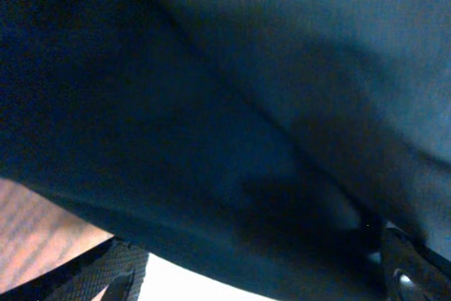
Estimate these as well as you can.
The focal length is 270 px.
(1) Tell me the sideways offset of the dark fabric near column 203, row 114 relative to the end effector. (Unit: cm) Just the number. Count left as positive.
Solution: +2.0
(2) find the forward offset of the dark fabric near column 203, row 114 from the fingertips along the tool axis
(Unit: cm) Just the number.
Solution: 1.2
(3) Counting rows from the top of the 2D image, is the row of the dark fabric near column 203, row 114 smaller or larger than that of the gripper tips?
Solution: smaller
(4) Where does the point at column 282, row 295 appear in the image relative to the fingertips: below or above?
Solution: below
